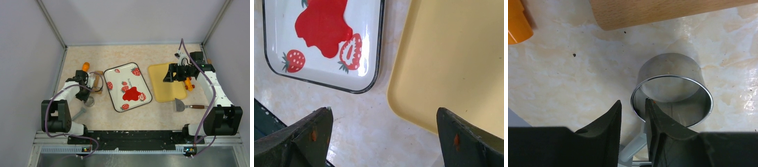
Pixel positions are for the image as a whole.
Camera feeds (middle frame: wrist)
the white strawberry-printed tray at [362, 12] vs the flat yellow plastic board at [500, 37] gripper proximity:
flat yellow plastic board
